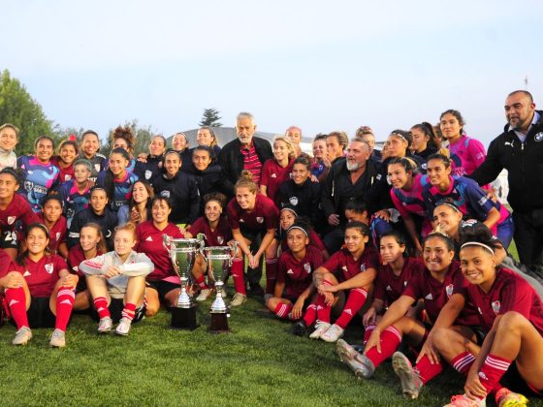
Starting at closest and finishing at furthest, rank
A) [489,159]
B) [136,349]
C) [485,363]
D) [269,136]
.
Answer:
[485,363]
[136,349]
[489,159]
[269,136]

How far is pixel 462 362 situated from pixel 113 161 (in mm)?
4226

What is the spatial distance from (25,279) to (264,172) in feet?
9.57

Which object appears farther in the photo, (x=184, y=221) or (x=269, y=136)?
(x=269, y=136)

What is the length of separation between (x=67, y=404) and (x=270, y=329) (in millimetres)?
2164

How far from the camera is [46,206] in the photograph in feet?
17.5

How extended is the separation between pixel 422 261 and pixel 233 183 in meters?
2.95

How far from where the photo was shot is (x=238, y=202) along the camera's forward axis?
19.2ft

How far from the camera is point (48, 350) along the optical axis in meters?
4.05

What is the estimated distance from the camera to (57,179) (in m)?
6.19

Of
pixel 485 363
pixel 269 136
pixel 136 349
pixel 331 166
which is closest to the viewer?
pixel 485 363

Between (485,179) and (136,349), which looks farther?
(485,179)

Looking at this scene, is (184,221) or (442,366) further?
(184,221)

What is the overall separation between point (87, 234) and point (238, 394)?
8.19ft

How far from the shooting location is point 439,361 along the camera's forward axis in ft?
11.1

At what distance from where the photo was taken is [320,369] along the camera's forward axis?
3725mm

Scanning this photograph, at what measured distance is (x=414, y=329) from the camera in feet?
12.6

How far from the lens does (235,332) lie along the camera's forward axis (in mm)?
4713

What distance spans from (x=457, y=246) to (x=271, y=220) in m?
2.15

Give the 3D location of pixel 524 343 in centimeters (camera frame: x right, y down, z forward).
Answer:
(130, 72, 295)

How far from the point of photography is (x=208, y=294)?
633 cm

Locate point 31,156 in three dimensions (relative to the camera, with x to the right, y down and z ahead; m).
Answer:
(-2.75, -0.54, 6.20)

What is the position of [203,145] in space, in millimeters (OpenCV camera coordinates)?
(-832, -702, 6701)
